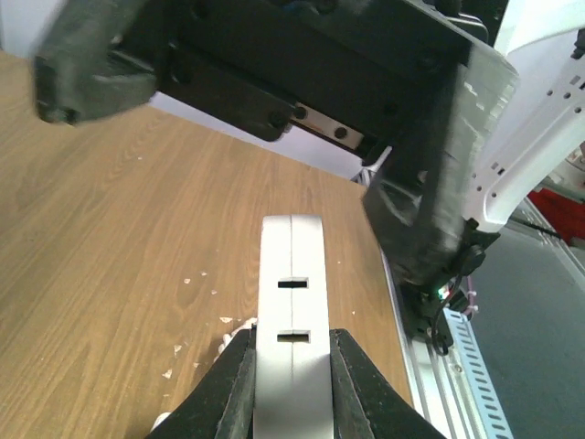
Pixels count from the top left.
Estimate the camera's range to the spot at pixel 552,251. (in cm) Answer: 85.3 cm
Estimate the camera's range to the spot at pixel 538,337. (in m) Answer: 0.571 m
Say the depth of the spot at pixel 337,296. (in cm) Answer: 46.4 cm
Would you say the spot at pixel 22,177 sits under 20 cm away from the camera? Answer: No
